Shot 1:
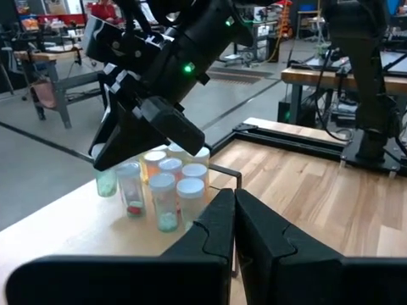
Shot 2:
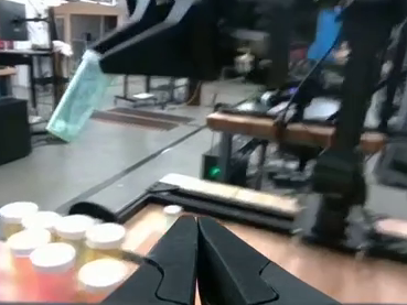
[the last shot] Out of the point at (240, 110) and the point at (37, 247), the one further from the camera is the point at (240, 110).
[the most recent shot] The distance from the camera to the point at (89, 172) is 315.2 centimetres.
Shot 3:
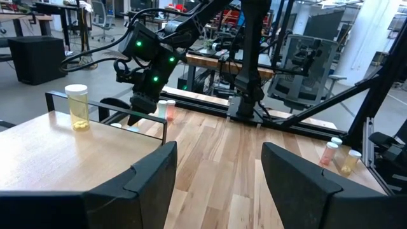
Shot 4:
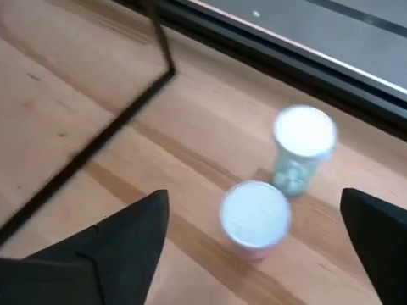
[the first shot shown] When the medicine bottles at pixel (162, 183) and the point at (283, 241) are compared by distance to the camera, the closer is the point at (283, 241).
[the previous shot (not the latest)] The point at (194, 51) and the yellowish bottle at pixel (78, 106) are 163.5 centimetres apart.
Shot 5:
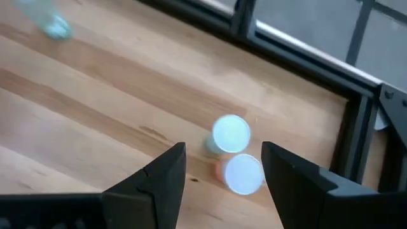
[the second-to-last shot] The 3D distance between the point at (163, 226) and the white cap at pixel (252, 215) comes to 3.3 centimetres.
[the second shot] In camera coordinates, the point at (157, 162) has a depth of 351.6 centimetres.
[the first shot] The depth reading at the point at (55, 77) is 316.2 centimetres.
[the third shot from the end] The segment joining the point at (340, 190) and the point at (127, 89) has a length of 322.5 centimetres.
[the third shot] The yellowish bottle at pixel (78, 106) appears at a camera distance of 28.1 centimetres.
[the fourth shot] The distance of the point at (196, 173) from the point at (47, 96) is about 14.2 centimetres.
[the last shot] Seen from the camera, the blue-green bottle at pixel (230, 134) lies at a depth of 13.8 centimetres.
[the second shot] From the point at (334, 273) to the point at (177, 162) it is 302.4 centimetres.
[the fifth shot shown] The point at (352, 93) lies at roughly 21.6 centimetres from the camera.
